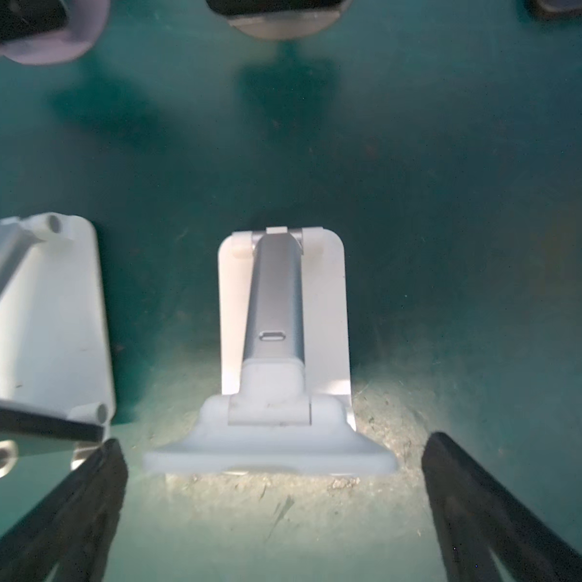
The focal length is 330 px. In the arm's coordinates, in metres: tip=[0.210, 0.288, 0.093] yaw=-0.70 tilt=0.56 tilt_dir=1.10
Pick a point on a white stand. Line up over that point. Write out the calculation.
White stand: at (277, 423)
Where the gripper would land: (265, 454)
Gap right in the picture ≈ 0.004 m
Gap up in the picture ≈ 0.008 m
Picture right, in the arm's axes = (cos(yaw), sin(yaw)) = (cos(-0.70), sin(-0.70)) = (0.765, -0.644)
Picture up, in the arm's axes = (-sin(yaw), cos(yaw)) = (0.644, 0.765)
Move = gap right × picture right + gap up × picture up = 0.004 × (0.765, -0.644) + 0.008 × (0.644, 0.765) = (0.008, 0.004) m
Target = tip + move = (0.210, 0.288) + (0.008, 0.004) = (0.218, 0.292) m
Distance to move = √(0.008² + 0.004²) = 0.009 m
Lined up already (within 0.02 m)? 0.009 < 0.02, so yes
